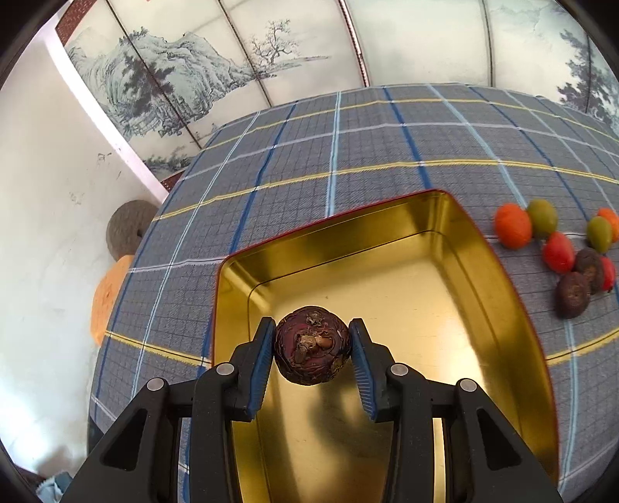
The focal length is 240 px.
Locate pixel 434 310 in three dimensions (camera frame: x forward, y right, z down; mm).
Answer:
(150, 87, 34)

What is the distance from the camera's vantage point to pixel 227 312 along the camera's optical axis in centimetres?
15.8

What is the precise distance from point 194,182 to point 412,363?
0.43 meters

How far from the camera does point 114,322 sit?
257 mm

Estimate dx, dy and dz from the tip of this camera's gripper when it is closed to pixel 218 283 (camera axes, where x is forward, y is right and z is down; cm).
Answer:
(2.7, -6.4, -2.0)

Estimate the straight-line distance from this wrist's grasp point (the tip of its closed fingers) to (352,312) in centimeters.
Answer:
4.9

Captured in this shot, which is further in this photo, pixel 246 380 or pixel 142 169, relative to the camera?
pixel 142 169

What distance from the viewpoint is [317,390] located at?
0.478ft

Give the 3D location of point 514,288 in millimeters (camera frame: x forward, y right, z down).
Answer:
(91, 109, 14)

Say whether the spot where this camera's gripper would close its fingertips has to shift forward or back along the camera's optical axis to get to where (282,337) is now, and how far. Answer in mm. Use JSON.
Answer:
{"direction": "back", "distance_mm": 23}

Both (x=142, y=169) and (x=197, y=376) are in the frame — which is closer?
(x=197, y=376)

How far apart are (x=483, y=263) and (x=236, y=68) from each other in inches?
45.94

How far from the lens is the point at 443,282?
15.8 cm

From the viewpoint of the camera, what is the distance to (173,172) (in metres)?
1.32

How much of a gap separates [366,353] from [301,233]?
0.322ft

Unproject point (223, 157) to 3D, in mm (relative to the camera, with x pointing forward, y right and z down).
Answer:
(405, -168, -201)

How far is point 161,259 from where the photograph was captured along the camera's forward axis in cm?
28.9

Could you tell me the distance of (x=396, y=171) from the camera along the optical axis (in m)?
0.24

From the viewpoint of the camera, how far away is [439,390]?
6.8 centimetres

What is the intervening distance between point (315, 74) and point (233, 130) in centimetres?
50.3

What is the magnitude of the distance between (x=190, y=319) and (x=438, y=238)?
24.1cm

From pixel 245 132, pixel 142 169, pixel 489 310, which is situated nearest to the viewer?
pixel 489 310

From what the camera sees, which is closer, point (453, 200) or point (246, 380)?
point (246, 380)

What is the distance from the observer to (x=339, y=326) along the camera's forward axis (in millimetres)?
110

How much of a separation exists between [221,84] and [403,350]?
122.6 centimetres

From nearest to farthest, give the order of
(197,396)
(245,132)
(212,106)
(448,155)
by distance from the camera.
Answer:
(197,396) → (448,155) → (245,132) → (212,106)

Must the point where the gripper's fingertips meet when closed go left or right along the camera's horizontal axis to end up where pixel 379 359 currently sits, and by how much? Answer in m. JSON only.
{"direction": "right", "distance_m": 0.027}
